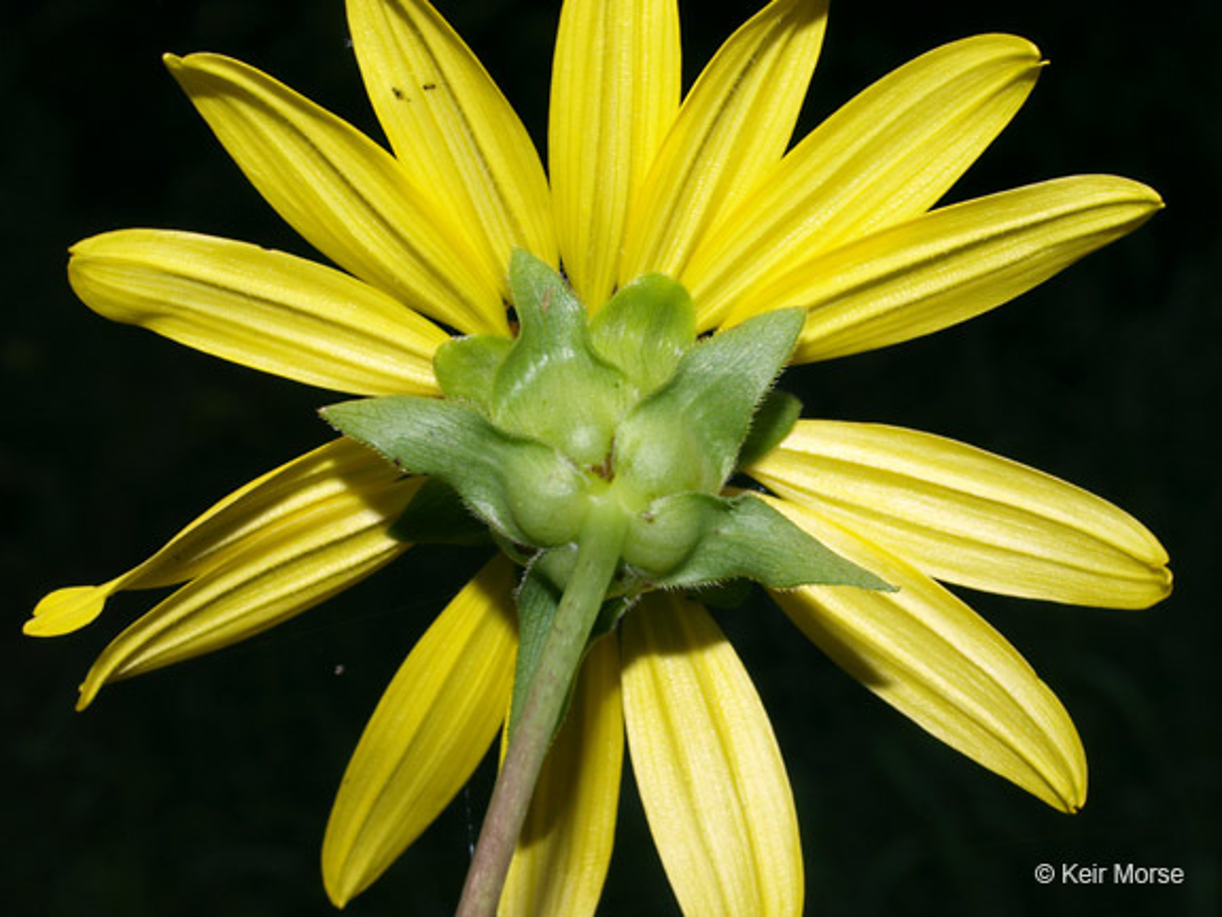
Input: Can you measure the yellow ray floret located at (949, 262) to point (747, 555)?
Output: 24 mm
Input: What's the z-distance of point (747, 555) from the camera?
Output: 113 mm
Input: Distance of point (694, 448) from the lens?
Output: 116 mm
